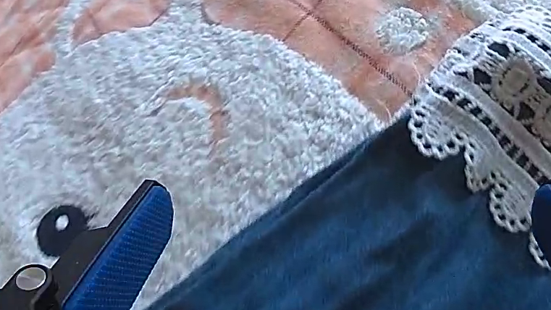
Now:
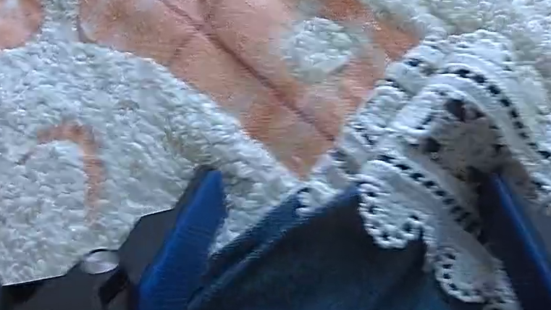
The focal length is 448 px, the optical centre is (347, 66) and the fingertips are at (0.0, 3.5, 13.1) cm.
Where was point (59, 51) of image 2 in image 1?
[185, 29]
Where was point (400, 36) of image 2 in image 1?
[467, 22]
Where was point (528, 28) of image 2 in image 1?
out of view
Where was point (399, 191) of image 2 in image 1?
[446, 115]
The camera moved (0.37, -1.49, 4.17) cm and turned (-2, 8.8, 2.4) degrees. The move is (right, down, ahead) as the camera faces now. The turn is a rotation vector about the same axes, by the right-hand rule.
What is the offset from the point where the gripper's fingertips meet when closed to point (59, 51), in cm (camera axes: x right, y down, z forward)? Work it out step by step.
Match in image 1: (185, 29)
Lens distortion: too large to triangulate
Depth ≈ 14.6 cm
Right of the camera ≈ -11.1 cm
Down from the camera ≈ -0.6 cm
Offset = (right, down, depth) - fingertips = (-11.1, -0.6, 14.6) - (0.0, 3.5, 13.1) = (-11.1, -4.1, 1.5) cm
If I closed now, would that point be between the fingertips? no
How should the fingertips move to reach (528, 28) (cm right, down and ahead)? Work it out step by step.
Match in image 1: out of view, so can't triangulate
Depth ≈ 14.3 cm
Right of the camera ≈ 6.2 cm
Down from the camera ≈ -1.3 cm
Offset = (right, down, depth) - fingertips = (6.2, -1.3, 14.3) - (0.0, 3.5, 13.1) = (6.2, -4.8, 1.2) cm
If I closed now, would that point be between the fingertips? no
